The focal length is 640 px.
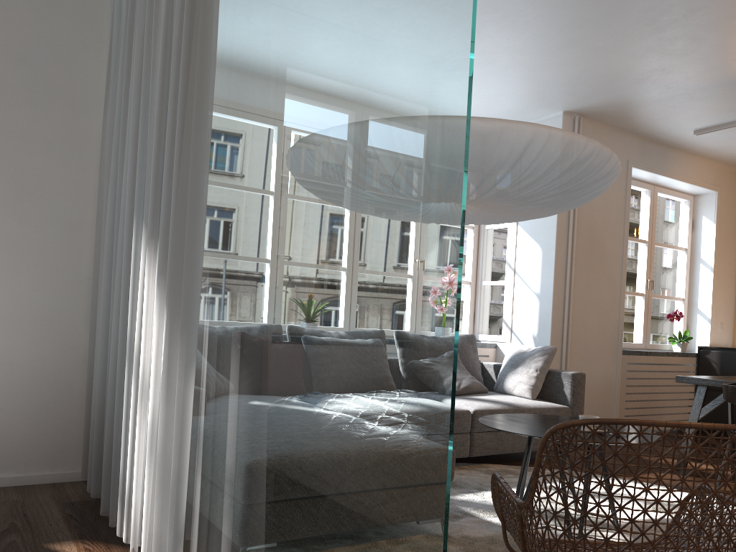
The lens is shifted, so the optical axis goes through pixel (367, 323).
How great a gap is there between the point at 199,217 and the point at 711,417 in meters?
6.00

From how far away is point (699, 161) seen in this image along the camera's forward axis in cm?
640

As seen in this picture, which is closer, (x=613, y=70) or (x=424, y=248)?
(x=424, y=248)

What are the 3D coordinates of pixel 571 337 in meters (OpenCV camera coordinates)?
(1.75, 0.12, 5.44)

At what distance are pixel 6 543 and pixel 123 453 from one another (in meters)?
0.57

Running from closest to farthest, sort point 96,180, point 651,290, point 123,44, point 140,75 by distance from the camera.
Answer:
point 140,75, point 123,44, point 96,180, point 651,290

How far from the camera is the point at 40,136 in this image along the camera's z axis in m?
3.24

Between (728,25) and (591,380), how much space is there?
293 centimetres

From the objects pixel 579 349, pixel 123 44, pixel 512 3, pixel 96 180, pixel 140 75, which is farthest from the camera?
pixel 579 349

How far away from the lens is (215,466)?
1.94m

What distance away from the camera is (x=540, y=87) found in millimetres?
4828

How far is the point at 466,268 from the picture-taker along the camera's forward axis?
33380mm

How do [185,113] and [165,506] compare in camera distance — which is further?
[185,113]

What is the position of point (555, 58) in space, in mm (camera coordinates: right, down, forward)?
(1271, -1800, 4314)

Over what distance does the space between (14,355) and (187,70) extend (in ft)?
6.38

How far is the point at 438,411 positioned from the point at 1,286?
2.89 m

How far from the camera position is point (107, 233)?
9.59 feet

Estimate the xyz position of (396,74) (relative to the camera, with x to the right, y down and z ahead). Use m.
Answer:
(0.05, -0.47, 1.21)

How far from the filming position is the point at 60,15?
10.7 ft

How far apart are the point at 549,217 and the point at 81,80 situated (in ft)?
12.1

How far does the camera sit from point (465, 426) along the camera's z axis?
4060 millimetres

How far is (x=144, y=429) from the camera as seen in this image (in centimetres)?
226

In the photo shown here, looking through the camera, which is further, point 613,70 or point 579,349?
point 579,349
